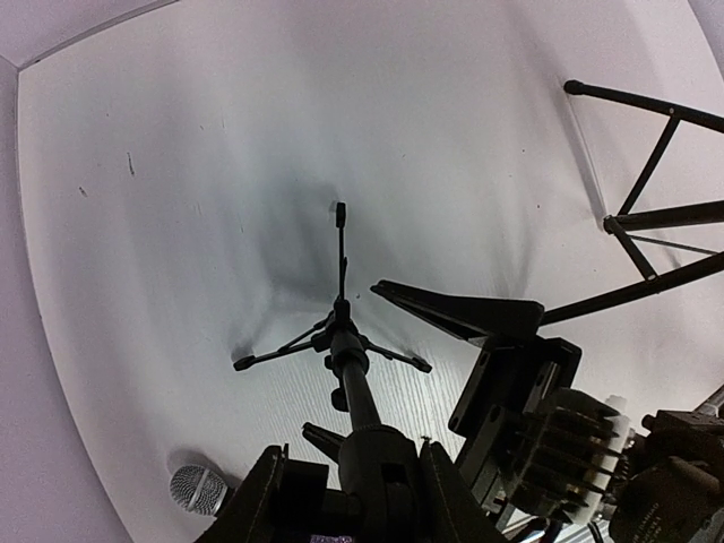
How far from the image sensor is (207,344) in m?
0.343

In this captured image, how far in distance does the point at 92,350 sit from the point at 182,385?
0.108m

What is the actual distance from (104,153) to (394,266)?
0.319m

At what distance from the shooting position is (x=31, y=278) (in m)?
0.324

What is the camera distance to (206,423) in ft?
1.121

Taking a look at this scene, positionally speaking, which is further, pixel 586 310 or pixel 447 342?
pixel 447 342

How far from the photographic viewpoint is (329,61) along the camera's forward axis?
354 mm

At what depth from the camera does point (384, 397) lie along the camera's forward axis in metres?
0.357

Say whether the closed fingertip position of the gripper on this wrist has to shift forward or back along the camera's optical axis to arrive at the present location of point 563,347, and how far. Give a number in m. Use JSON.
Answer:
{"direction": "forward", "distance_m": 0.064}

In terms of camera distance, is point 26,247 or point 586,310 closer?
point 586,310

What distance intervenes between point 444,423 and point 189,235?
31.2 centimetres

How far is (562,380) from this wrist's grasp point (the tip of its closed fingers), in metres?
0.113

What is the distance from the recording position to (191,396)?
1.118 ft

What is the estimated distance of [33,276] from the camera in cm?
32.4

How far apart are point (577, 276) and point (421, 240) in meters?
0.190

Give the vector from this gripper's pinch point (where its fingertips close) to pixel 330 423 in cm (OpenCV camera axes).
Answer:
(-1.9, 10.1, 26.1)

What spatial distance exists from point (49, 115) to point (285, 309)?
1.169ft

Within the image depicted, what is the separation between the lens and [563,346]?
0.157 metres

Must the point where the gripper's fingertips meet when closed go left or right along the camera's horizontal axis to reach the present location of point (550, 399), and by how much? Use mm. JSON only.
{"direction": "right", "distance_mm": 88}

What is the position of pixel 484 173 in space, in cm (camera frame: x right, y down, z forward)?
(13.6, -9.3, 36.8)

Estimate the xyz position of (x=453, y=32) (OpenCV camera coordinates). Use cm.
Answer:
(11.4, -26.0, 36.7)

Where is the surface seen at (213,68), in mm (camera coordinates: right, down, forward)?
(-141, -202, 343)

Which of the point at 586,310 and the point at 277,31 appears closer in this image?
the point at 586,310

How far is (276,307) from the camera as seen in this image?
1.145 ft

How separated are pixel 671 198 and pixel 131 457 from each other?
0.743 meters
